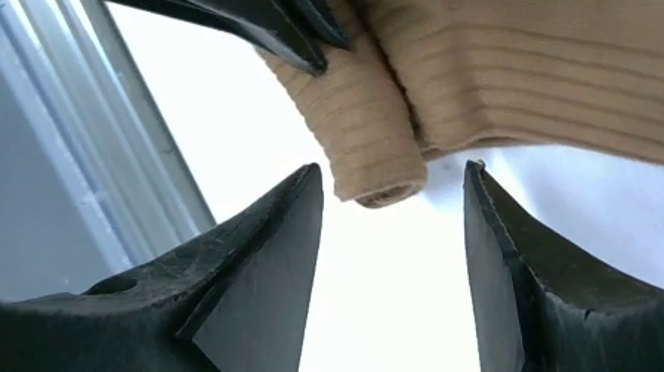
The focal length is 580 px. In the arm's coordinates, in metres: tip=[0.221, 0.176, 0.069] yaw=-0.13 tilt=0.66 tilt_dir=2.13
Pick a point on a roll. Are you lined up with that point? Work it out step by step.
Roll: at (363, 132)
Spot straight below the gripper: (456, 119)
Offset right in the picture ≈ -0.025 m
Offset up in the picture ≈ -0.003 m
Picture right, in the arm's axes = (cos(yaw), sin(yaw)) = (cos(-0.13), sin(-0.13)) = (0.992, -0.130)
Picture up, in the arm's axes = (-sin(yaw), cos(yaw)) = (0.130, 0.992)
Move = offset right × picture right + offset up × picture up = -0.025 × (0.992, -0.130) + (-0.003) × (0.130, 0.992) = (-0.025, 0.000) m
New position = tip + move = (0.221, 0.176) + (-0.025, 0.000) = (0.196, 0.176) m
Length of the move = √((-0.025)² + 0.000²) = 0.025 m
Lined up (within 0.02 m)? 0.025 ≥ 0.02, so no
